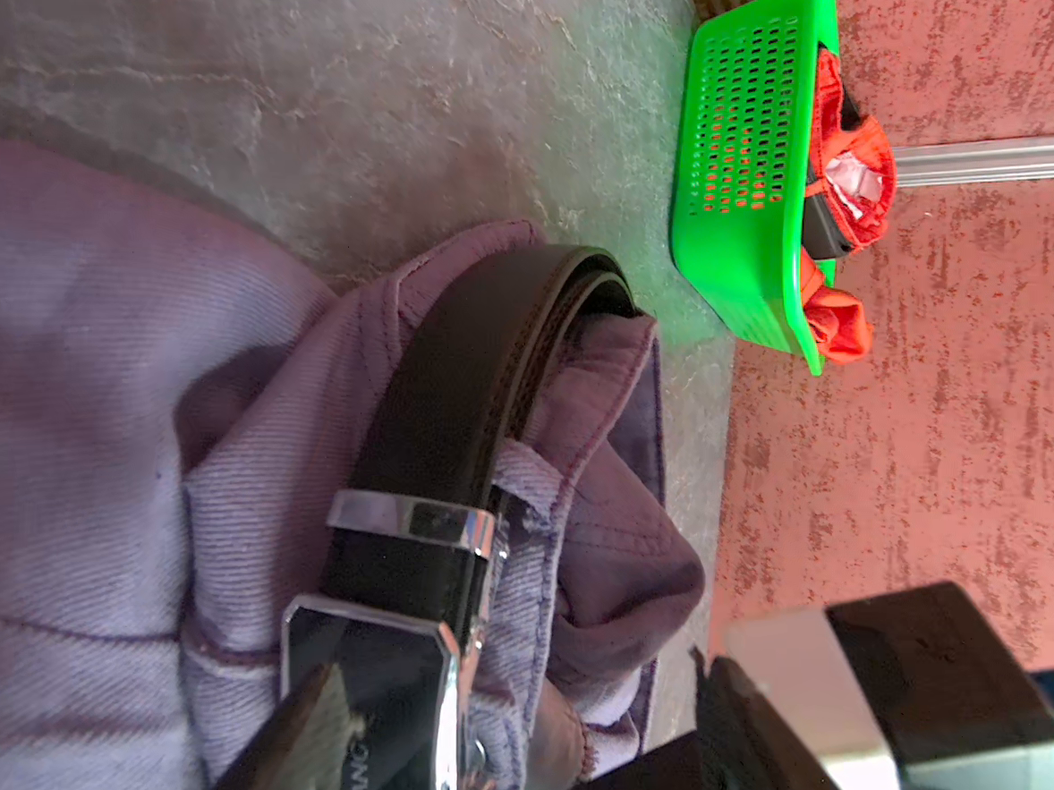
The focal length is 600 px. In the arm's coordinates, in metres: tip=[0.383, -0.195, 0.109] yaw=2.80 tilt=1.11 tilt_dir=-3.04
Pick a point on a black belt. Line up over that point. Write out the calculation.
Black belt: pixel (395, 616)
Going straight down, the gripper lands at: (239, 590)
Gap right in the picture ≈ 0.013 m
Gap up in the picture ≈ -0.004 m
Picture right, in the arm's axes = (cos(yaw), sin(yaw)) = (cos(2.80), sin(2.80)) = (-0.942, 0.335)
Picture up, in the arm's axes = (-sin(yaw), cos(yaw)) = (-0.335, -0.942)
Move = gap right · picture right + gap up · picture up = 0.013 · (-0.942, 0.335) + (-0.004) · (-0.335, -0.942) = (-0.011, 0.008) m
New position = tip + move = (0.383, -0.195) + (-0.011, 0.008) = (0.372, -0.187) m
Distance to move = √((-0.011)² + 0.008²) = 0.014 m
Lined up already (within 0.02 m)? 0.014 < 0.02, so yes
